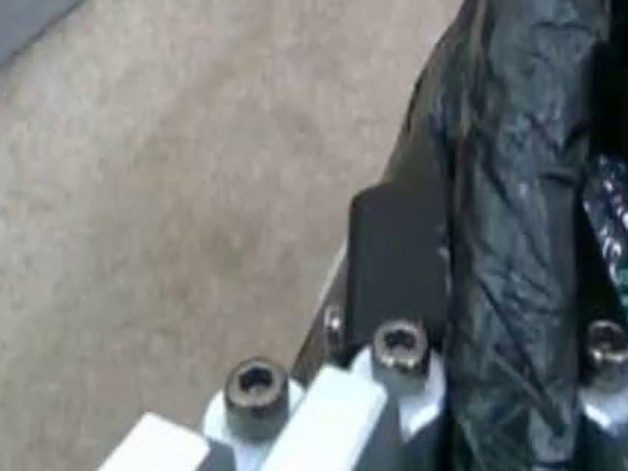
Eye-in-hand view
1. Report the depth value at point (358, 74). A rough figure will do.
~58 cm
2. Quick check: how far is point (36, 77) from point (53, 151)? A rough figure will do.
~6 cm
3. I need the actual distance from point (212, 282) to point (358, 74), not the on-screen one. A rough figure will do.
~18 cm
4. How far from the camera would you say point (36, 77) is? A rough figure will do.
~55 cm
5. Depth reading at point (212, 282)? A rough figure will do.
~50 cm
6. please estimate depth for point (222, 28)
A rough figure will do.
~59 cm
